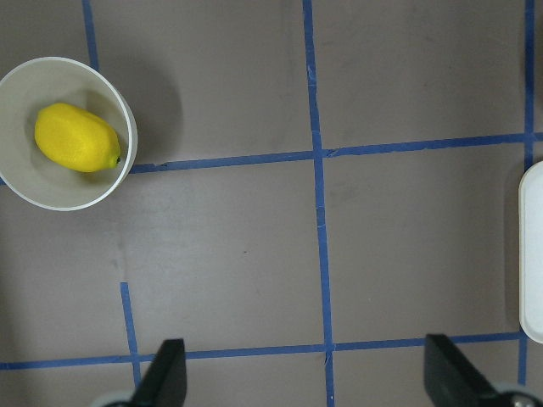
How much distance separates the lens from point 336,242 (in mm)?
468

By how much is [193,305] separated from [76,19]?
356mm

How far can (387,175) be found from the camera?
0.45 m

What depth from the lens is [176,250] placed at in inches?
18.76

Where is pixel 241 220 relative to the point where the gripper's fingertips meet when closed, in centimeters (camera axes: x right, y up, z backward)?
(-5.0, 3.8, -30.7)

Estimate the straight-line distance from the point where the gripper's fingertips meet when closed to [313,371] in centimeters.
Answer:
37.1

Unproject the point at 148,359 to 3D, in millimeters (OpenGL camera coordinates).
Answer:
(-159, -199, -501)

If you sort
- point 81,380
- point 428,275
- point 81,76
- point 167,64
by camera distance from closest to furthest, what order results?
point 81,76
point 167,64
point 428,275
point 81,380

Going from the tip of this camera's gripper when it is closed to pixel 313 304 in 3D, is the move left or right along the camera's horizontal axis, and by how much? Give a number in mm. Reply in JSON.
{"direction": "right", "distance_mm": 37}

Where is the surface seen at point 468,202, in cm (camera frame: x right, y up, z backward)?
(22.5, 0.2, -45.5)

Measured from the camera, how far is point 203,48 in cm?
43.7

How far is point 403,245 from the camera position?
18.34 inches

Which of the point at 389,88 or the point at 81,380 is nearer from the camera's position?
the point at 389,88

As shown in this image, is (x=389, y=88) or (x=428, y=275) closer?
(x=389, y=88)

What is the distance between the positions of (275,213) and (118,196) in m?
0.19

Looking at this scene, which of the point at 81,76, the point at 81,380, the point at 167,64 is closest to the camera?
the point at 81,76

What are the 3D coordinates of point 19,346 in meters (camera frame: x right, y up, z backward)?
(-0.327, -0.184, -0.504)

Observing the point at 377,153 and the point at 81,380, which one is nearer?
the point at 377,153

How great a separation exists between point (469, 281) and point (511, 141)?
6.67 inches

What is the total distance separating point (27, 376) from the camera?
20.08 inches

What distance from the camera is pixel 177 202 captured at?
0.47 meters

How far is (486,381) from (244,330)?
0.40 metres

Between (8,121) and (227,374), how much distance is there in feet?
1.26

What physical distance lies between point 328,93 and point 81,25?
286 millimetres

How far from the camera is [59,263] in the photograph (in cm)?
48.4

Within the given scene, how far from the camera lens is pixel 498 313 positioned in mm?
475

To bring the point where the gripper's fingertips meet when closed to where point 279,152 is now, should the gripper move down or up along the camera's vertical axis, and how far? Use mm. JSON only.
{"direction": "up", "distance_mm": 117}
